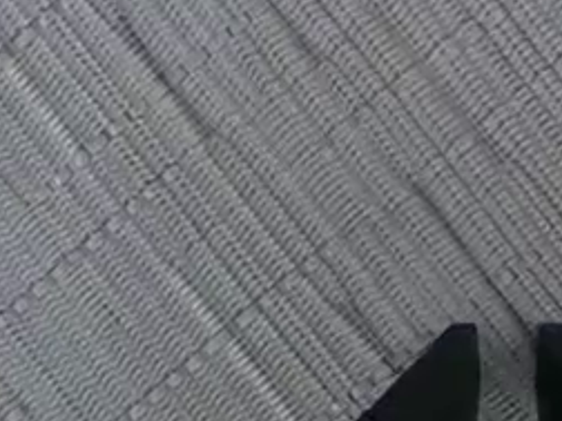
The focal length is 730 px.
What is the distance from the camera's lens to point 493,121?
9.8 cm

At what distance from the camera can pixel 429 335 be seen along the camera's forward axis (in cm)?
10.2

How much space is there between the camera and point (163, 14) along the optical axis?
4.30 inches

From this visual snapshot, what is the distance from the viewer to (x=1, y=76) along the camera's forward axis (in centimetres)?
11.6

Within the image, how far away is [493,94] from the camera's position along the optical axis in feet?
0.321

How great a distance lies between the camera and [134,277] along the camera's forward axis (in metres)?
0.112

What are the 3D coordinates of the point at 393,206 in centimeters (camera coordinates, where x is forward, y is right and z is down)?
(10.2, 1.6, -0.1)

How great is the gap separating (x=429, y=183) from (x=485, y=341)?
0.024m

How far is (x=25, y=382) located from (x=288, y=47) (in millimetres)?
64

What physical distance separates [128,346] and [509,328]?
0.056 meters

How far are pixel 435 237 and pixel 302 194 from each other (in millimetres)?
20

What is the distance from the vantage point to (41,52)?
114mm

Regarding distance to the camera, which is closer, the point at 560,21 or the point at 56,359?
the point at 560,21

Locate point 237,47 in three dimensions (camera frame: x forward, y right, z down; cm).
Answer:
(10.7, -0.6, -2.3)

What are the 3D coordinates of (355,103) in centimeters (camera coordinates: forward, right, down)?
(10.3, 1.1, -1.5)

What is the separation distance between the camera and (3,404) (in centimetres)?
11.8

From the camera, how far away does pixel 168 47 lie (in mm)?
109
